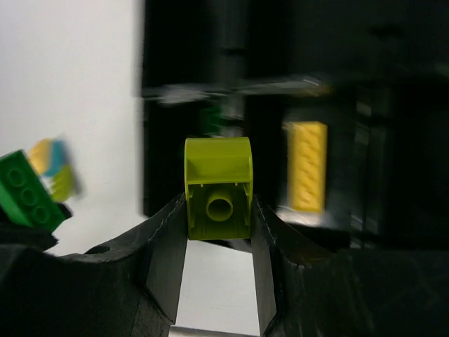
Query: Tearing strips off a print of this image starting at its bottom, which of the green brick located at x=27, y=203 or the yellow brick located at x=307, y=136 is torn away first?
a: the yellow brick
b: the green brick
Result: b
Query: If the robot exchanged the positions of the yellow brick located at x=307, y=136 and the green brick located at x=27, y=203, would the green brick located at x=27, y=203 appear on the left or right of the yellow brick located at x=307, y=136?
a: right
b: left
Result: a
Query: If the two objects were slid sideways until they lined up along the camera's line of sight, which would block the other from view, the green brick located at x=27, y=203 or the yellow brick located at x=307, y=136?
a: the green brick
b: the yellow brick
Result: a
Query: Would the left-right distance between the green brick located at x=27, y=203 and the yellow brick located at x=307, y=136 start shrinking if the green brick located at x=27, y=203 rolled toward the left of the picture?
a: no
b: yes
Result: a
